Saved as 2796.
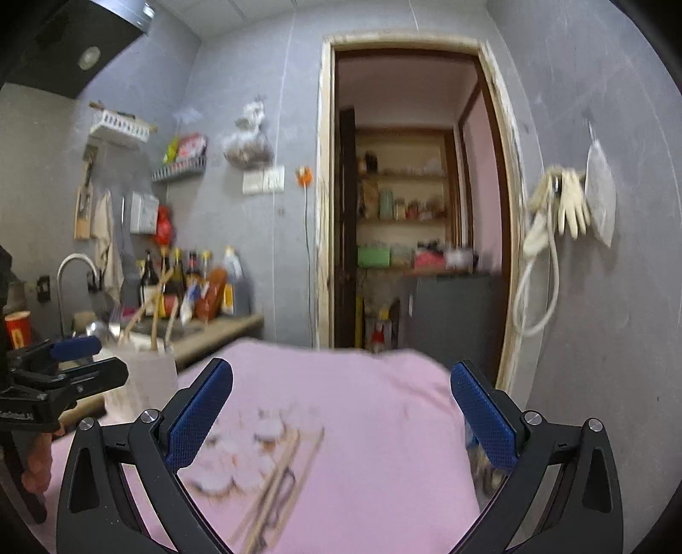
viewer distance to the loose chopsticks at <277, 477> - 218 mm
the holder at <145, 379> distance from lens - 214 mm
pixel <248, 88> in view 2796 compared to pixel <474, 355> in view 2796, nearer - Pixel <248, 88> in view 2796
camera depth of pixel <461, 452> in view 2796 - 238 mm
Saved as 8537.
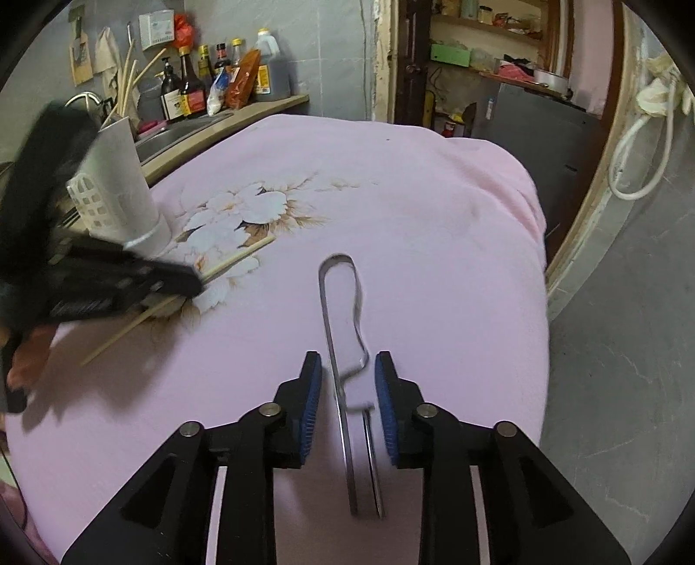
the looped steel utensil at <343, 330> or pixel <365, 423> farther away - The looped steel utensil at <343, 330>
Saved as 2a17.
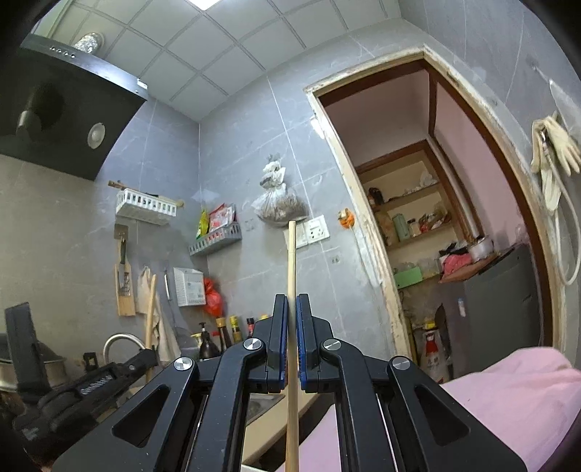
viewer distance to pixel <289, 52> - 983 mm
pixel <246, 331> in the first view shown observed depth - 910 mm
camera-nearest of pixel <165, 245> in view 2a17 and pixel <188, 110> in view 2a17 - Pixel <165, 245> in view 2a17
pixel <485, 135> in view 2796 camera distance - 1246 mm
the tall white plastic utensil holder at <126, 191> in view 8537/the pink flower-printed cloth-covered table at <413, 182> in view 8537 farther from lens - The pink flower-printed cloth-covered table
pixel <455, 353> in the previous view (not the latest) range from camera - 136 mm
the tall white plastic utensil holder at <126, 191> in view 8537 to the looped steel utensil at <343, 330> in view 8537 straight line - 211 mm
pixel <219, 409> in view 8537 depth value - 122 mm
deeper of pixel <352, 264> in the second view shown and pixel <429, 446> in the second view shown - Pixel <352, 264> in the second view shown
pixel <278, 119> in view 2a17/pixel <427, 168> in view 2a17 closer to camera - Pixel <278, 119> in view 2a17
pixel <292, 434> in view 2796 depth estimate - 299 mm
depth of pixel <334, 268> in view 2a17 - 770 mm
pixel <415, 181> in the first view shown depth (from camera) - 2079 mm
